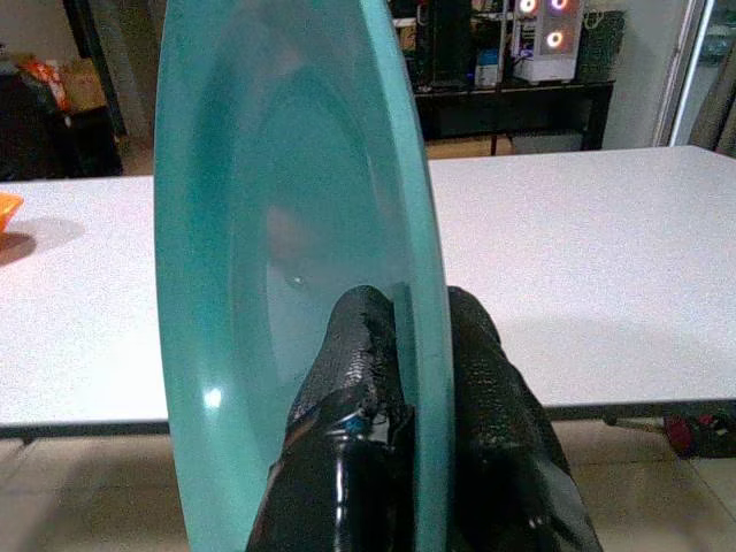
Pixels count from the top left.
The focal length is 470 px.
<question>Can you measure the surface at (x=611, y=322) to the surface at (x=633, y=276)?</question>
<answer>The straight-line distance between the surface at (x=611, y=322) and the surface at (x=633, y=276) is 9.1 cm.</answer>
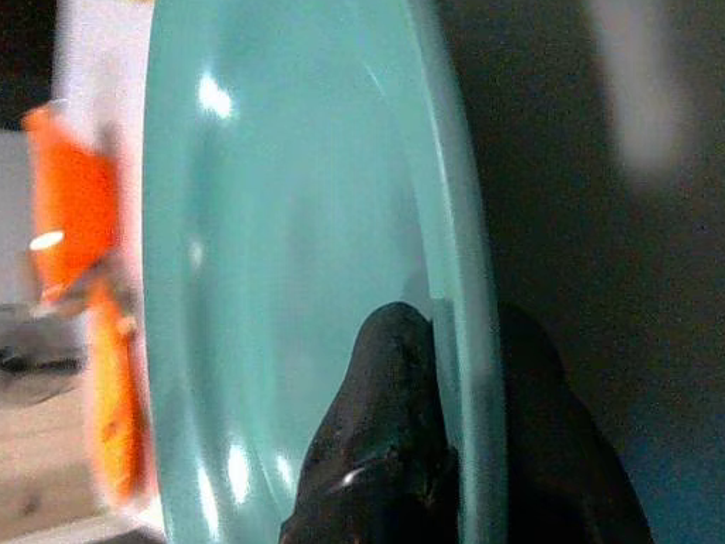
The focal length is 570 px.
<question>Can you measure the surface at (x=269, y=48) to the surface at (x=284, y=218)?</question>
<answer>The straight-line distance between the surface at (x=269, y=48) and the surface at (x=284, y=218) is 4.4 cm.</answer>
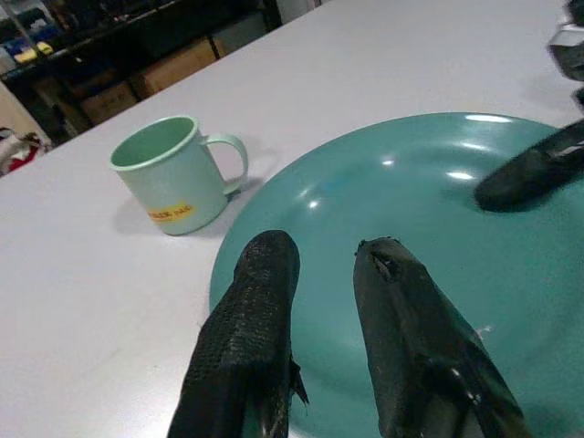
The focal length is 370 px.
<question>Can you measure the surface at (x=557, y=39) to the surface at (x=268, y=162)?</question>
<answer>The straight-line distance between the surface at (x=557, y=39) and the surface at (x=268, y=162) is 24.1 cm.</answer>
